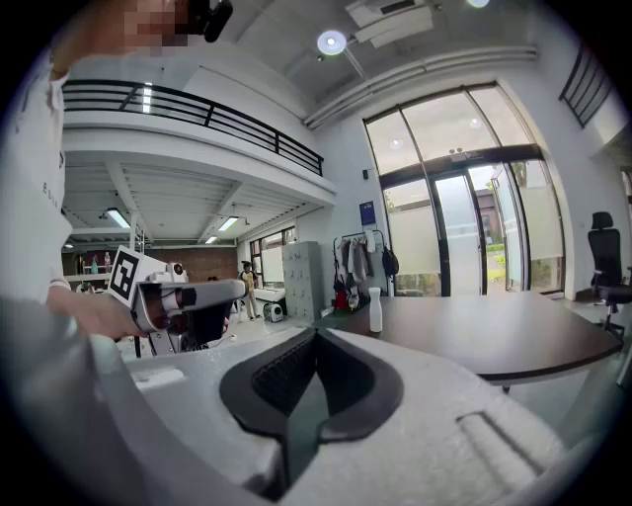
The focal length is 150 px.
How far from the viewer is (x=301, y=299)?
3.207m

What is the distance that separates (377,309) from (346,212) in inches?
104.47

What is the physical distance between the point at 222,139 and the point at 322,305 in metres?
3.433

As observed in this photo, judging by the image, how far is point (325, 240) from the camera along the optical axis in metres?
3.358

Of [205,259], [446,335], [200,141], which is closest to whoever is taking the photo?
[446,335]

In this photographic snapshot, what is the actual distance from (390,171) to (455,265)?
2.118 m

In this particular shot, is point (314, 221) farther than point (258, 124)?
Yes

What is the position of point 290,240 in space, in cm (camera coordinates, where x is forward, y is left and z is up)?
(448.4, 82.7, 47.9)

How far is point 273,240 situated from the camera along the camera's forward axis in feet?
16.745

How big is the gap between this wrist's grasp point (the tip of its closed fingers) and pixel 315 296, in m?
3.136

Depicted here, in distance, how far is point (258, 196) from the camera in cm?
281.0

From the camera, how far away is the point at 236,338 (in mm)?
2398

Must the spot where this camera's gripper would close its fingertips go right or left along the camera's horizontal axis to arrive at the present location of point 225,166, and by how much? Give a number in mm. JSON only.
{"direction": "left", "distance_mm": 1075}

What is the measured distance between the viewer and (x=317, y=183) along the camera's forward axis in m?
2.663

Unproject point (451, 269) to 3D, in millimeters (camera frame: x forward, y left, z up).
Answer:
(2072, -2298, -220)

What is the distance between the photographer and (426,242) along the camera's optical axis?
2351mm

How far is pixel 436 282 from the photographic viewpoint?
225.2cm

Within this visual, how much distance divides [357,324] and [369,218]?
2360mm

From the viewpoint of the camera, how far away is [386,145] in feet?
8.525

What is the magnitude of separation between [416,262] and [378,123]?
319.2 cm

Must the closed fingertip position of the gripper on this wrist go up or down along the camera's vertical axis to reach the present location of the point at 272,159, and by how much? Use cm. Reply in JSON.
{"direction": "up", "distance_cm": 143.5}

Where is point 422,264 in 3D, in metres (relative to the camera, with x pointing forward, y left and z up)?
(2.415, -1.896, -0.144)

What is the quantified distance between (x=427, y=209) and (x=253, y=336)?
3974 millimetres

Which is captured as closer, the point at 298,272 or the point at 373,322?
the point at 373,322

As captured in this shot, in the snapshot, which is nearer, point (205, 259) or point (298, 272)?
point (298, 272)

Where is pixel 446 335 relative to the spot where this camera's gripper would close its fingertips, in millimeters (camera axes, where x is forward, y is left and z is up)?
(328, -506, -253)

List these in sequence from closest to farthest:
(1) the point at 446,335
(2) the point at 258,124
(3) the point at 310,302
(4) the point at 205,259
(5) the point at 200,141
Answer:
(1) the point at 446,335, (5) the point at 200,141, (2) the point at 258,124, (3) the point at 310,302, (4) the point at 205,259
